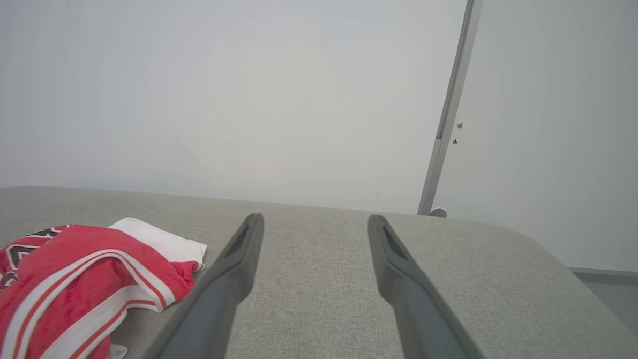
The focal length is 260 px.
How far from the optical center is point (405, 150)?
1.906 ft

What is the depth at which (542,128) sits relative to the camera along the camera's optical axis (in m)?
0.617

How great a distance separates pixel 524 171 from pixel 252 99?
2.223 ft

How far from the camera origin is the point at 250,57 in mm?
508

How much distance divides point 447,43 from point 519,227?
0.556 metres

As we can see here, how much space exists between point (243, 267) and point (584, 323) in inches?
14.92

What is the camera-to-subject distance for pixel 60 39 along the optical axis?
501 millimetres

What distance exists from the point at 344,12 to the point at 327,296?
0.466 meters

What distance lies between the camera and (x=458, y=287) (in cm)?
30.5

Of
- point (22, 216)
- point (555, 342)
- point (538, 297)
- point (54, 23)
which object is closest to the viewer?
point (555, 342)

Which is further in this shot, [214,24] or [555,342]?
[214,24]

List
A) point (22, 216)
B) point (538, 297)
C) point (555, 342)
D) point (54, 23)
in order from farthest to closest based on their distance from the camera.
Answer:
1. point (54, 23)
2. point (22, 216)
3. point (538, 297)
4. point (555, 342)

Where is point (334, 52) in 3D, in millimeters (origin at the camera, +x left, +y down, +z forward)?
(-30, -241, 500)

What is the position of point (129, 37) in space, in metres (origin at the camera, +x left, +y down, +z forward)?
(0.372, -0.280, 0.497)

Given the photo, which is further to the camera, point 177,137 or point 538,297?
point 177,137

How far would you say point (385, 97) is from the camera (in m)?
0.533

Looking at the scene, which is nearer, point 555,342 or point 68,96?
point 555,342

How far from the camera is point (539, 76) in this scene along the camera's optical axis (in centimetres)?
56.9

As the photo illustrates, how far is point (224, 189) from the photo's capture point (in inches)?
25.25

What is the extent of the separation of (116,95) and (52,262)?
491 millimetres

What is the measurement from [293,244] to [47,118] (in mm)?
686

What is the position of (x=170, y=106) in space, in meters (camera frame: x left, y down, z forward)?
(0.318, -0.157, 0.556)

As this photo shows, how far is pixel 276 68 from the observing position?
51.6 centimetres
